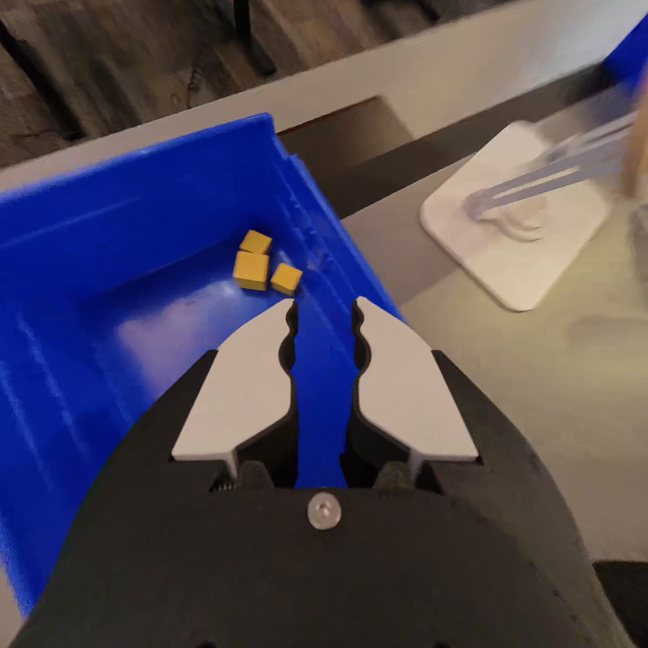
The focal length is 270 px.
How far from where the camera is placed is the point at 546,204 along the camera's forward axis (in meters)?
0.324

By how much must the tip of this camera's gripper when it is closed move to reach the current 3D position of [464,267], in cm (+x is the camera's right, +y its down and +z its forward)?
(15.3, -5.2, 15.5)

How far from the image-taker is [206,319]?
0.243 metres

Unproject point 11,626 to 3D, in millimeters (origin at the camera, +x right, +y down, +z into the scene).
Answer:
(-211, 205, 184)

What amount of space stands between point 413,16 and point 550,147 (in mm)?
2364

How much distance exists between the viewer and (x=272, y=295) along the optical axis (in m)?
0.257

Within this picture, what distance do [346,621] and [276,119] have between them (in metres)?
0.382

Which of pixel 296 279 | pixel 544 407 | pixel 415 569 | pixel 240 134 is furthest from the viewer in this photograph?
pixel 544 407

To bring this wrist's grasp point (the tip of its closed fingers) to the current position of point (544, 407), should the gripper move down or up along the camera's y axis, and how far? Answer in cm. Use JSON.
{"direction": "down", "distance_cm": 9.6}

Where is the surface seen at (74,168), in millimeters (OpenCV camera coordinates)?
(-234, -145, 254)

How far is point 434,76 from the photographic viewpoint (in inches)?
14.04

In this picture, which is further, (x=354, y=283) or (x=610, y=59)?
(x=610, y=59)

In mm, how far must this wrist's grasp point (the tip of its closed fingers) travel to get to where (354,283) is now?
48

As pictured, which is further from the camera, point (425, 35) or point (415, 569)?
point (425, 35)

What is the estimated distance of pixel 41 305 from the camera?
7.74 inches

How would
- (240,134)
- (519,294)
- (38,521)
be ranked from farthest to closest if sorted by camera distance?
(519,294) → (240,134) → (38,521)

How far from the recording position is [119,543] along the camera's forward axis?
0.048 metres

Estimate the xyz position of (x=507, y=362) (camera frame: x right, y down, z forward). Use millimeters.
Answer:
(190, 40, 282)

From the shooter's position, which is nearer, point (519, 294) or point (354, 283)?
point (354, 283)

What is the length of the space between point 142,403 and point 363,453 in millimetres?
217

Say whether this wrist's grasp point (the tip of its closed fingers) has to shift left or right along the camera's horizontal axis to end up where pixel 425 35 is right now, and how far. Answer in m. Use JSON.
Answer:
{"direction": "right", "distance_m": 0.137}

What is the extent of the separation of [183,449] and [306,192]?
16.7cm

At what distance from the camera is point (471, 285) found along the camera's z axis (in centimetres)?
29.6

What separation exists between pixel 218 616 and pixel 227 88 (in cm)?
199.4

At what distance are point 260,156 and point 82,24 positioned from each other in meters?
2.196

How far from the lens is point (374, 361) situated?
8.8 cm

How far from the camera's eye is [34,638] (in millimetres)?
39
